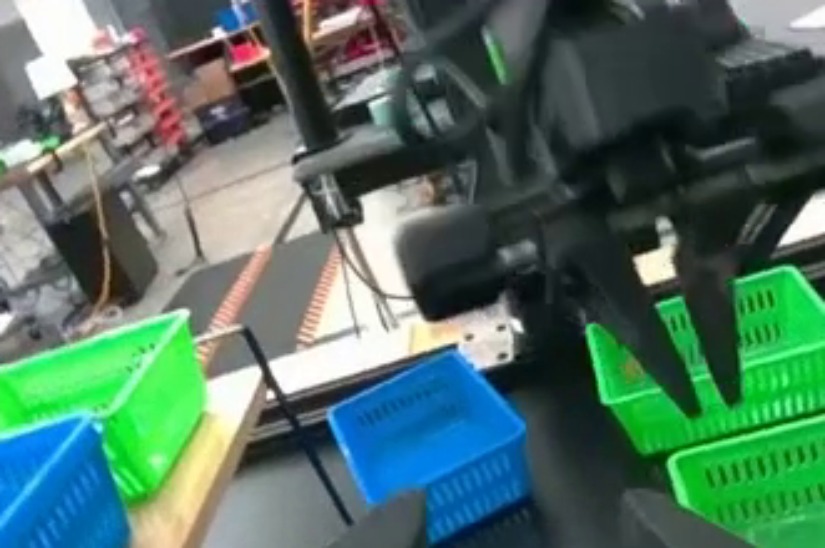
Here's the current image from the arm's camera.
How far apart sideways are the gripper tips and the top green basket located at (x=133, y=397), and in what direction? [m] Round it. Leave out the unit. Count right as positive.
-0.17

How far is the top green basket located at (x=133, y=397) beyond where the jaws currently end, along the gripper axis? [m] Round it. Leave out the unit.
0.28

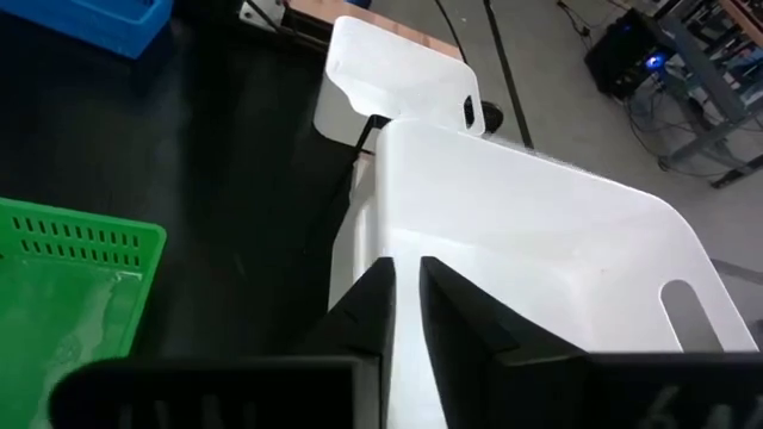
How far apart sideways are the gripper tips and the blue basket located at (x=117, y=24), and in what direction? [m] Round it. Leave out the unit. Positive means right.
-0.26

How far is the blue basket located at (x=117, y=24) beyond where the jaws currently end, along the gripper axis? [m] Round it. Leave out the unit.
0.32

